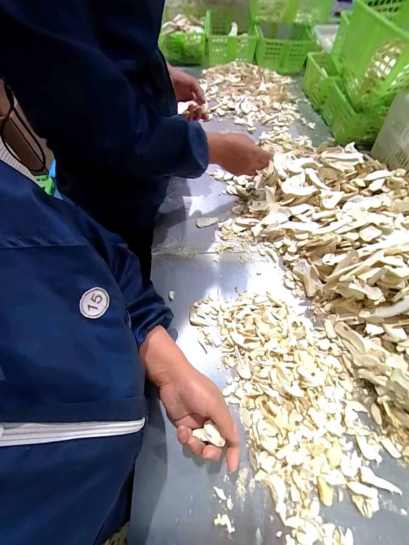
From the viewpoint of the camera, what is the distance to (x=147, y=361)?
0.335m

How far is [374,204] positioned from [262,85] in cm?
68.3

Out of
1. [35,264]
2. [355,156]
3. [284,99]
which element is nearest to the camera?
[35,264]

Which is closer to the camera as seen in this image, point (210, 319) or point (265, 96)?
point (210, 319)

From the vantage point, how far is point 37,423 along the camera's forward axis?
160mm

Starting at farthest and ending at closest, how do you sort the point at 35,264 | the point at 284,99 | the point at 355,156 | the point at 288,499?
the point at 284,99 > the point at 355,156 > the point at 288,499 > the point at 35,264

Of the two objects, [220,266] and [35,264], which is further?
[220,266]

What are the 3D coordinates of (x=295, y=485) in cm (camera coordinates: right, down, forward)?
(13.2, 30.8, 31.9)

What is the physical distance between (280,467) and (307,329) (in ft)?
0.739

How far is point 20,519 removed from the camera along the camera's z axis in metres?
0.149

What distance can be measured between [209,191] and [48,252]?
499 millimetres

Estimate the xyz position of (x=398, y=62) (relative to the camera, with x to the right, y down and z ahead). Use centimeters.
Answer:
(40.6, -43.9, 46.0)

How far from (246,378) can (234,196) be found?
1.482 ft

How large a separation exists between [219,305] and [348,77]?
82.3 centimetres

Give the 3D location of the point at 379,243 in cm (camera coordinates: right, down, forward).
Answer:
(32.6, -5.5, 41.1)

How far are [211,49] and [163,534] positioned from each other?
5.068ft

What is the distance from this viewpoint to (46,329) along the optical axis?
0.606ft

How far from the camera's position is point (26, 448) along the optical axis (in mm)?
150

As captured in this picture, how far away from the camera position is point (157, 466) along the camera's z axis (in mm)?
333

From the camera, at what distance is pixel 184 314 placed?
44.2cm

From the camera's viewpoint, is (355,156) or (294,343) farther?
(355,156)

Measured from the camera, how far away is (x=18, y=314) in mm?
173

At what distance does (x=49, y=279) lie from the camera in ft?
0.636
